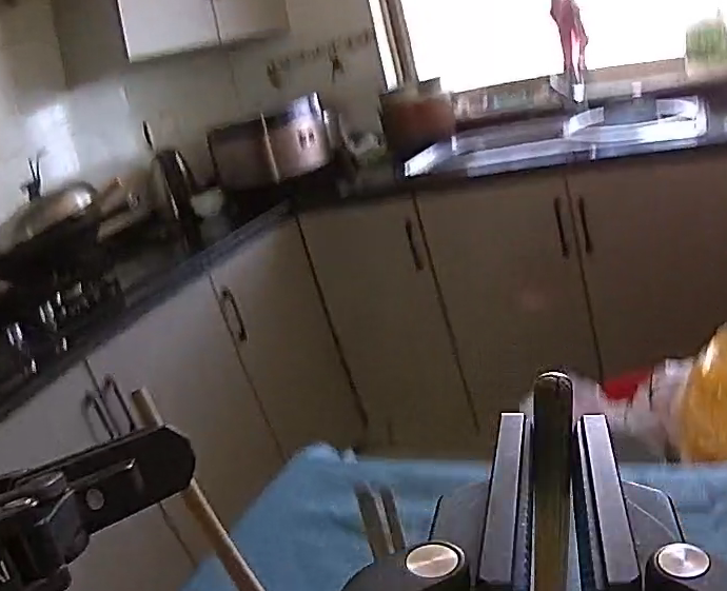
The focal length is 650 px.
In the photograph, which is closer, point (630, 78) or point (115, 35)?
point (115, 35)

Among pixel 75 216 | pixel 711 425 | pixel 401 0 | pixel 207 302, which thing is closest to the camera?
pixel 711 425

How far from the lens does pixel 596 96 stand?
1.71 metres

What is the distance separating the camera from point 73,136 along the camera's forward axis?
1.72 meters

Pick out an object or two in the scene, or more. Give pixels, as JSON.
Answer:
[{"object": "dark-tipped chopstick", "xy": [551, 551]}]

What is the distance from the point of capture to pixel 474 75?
200.0cm

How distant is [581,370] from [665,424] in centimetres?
75.3

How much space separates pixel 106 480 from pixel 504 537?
0.11 m

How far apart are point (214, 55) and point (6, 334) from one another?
1.42m

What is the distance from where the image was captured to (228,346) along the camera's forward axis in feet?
4.86

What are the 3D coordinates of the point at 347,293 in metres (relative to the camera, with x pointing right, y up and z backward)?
(-0.045, 0.005, -1.758)

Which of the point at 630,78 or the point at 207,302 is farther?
the point at 630,78

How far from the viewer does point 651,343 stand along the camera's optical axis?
1.41 m

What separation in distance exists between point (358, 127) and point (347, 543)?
1.78 m

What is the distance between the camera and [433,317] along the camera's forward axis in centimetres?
165.9

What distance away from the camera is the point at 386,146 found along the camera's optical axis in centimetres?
198.6

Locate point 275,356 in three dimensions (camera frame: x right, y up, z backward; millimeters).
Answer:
(-225, -152, -1621)

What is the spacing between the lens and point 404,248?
1.61 metres
